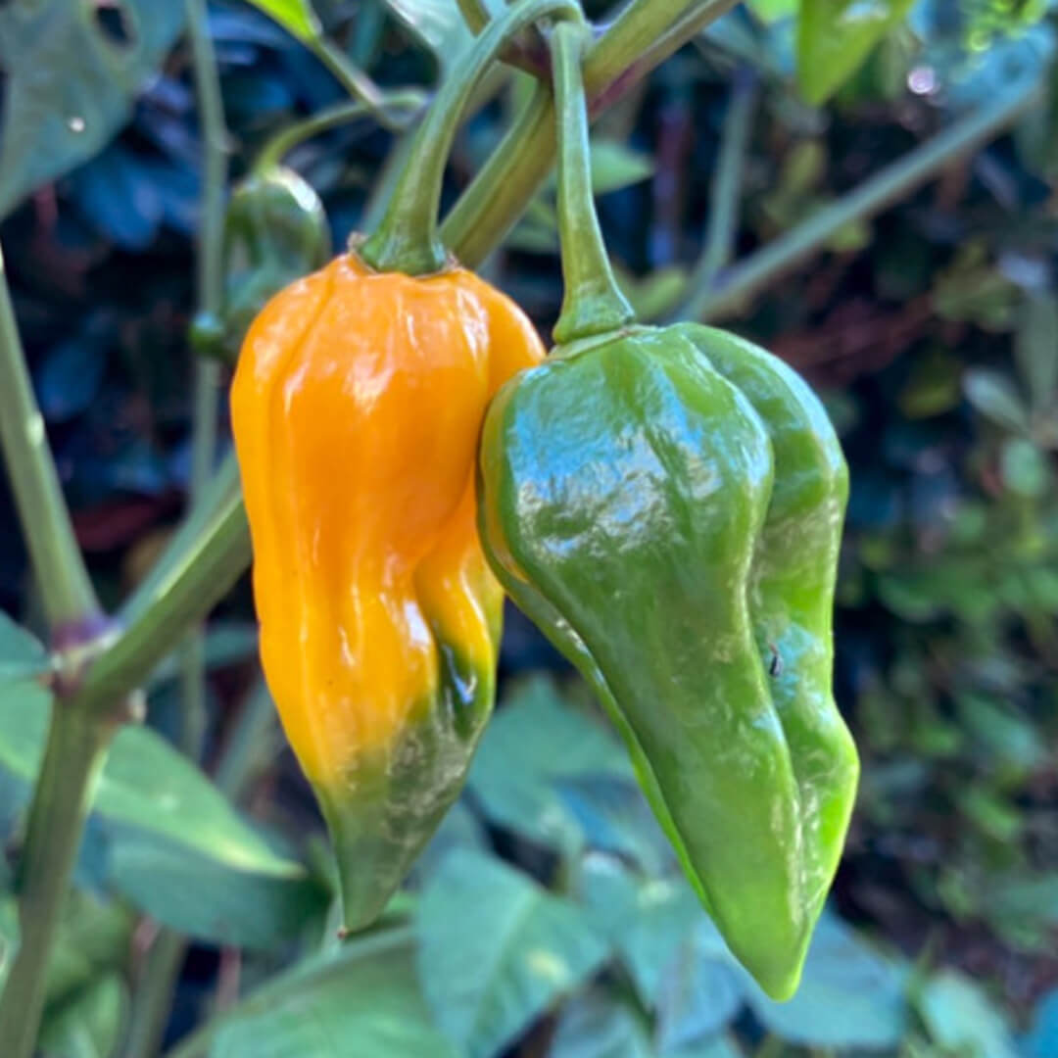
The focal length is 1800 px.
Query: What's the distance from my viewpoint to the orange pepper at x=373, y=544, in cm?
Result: 15.5 cm
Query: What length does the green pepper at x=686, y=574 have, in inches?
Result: 3.1 in
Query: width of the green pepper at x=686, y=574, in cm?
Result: 2.6 cm
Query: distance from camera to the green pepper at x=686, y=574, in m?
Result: 0.143 m
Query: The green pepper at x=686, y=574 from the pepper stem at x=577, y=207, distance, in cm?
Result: 3.1 cm
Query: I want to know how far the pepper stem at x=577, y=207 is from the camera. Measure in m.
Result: 0.146 m
